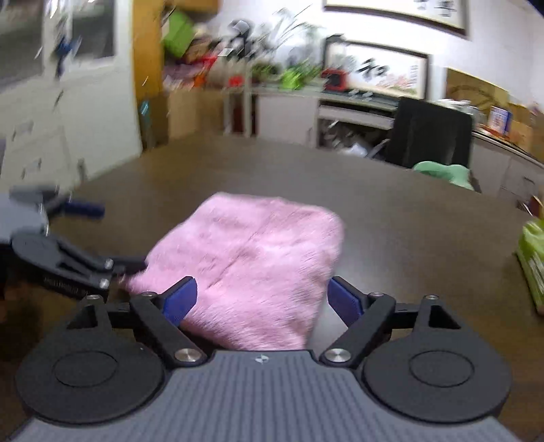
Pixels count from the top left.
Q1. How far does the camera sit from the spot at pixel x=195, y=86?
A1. approx. 1915 millimeters

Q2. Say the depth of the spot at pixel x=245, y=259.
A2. approx. 223 millimeters

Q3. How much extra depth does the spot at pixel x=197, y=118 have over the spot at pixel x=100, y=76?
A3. approx. 755 millimeters

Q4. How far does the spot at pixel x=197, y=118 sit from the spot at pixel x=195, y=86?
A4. approx. 556 millimeters

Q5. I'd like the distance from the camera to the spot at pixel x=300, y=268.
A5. approx. 197 millimeters

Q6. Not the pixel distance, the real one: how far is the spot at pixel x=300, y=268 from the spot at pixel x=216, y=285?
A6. approx. 67 millimeters

